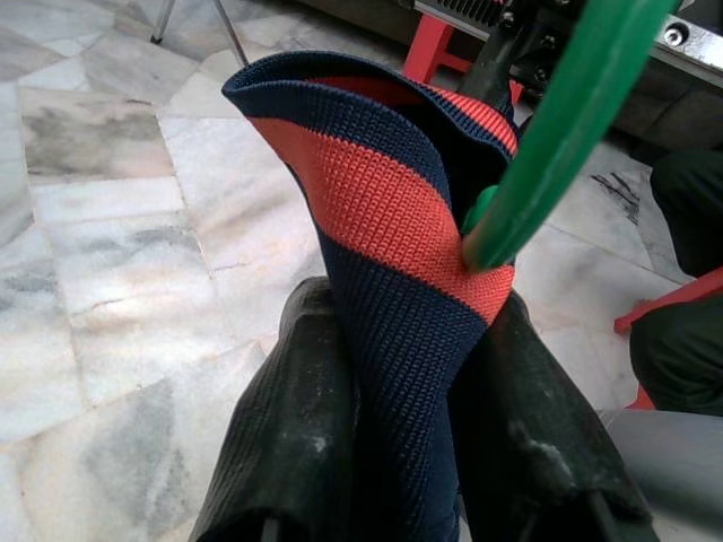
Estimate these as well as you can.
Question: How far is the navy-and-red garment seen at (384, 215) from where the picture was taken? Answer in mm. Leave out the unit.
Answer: 60

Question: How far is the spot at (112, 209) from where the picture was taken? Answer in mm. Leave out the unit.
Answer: 1040

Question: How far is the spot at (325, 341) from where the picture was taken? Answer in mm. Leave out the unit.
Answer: 65

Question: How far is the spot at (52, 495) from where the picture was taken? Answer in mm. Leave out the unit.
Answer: 742

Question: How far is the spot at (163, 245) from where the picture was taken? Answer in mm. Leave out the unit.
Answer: 1013

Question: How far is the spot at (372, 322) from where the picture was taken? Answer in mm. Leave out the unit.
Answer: 62

